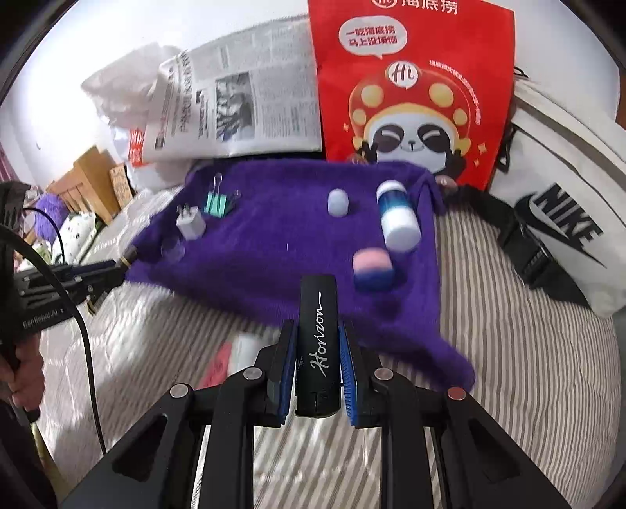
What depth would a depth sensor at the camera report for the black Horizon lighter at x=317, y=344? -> ~4.4 inches
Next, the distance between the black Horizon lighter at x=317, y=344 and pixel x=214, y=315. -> ~5.5 inches
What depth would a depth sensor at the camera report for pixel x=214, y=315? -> ~8.3 inches
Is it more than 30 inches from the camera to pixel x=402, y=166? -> No
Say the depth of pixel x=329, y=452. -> ~5.1 inches
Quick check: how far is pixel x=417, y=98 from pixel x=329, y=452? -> ~13.3 inches
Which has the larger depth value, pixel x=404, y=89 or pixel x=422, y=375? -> Pixel x=404, y=89
